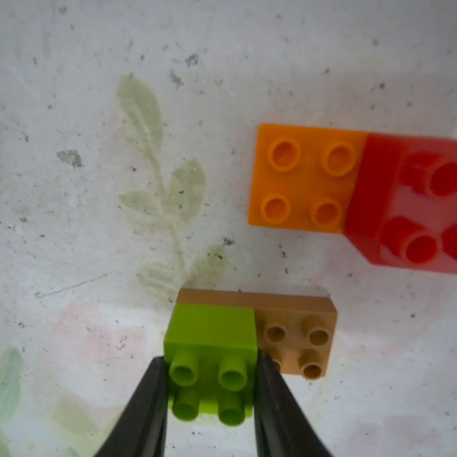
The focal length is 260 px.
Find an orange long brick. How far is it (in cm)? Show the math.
Position in the image: (303, 178)
Edges: (253, 173), (354, 183)
Span in the image = √((354 - 253)² + (183 - 173)²) = 101 px
True span ≈ 3.1 cm
Distance from the camera = focal length × true span / span in the image = 260 × 3.1 / 101 = 8.0 cm
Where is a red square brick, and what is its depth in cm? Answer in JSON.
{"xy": [447, 206], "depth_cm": 6.2}
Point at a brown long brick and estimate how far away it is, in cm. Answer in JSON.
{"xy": [295, 333], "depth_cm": 10.2}
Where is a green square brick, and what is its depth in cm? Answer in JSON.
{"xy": [213, 336], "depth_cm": 8.8}
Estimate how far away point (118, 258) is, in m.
0.11
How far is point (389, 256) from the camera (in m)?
0.07
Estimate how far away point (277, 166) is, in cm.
7.7
